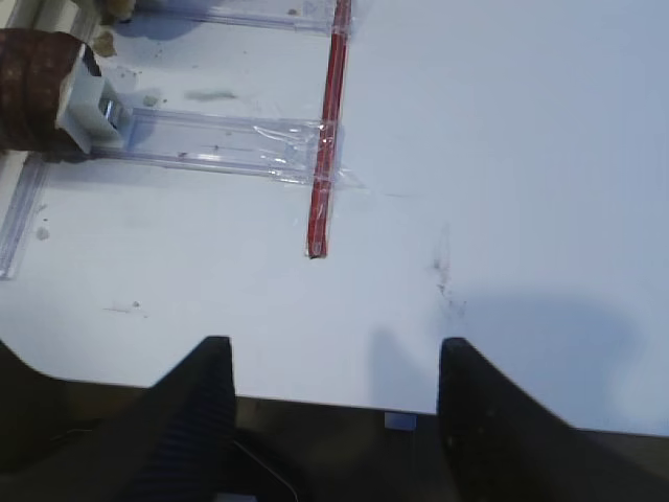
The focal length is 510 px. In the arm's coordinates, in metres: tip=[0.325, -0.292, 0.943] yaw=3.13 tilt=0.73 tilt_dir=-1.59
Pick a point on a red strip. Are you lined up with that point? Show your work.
Red strip: pixel (317, 237)
Going straight down, the gripper lands at: (332, 401)
Gap right in the image ≈ -0.009 m
Gap up in the image ≈ 0.088 m
Image right, in the arm's axes = (cos(yaw), sin(yaw)) = (cos(3.13), sin(3.13)) = (-1.000, 0.012)
Image up, in the arm's axes = (-sin(yaw), cos(yaw)) = (-0.012, -1.000)
Move = gap right × image right + gap up × image up = -0.009 × (-1.000, 0.012) + 0.088 × (-0.012, -1.000) = (0.008, -0.088) m
New position = tip + move = (0.325, -0.292) + (0.008, -0.088) = (0.333, -0.380) m
Length of the move = √(0.008² + (-0.088)²) = 0.088 m
Lined up (within 0.02 m)? 0.088 ≥ 0.02, so no
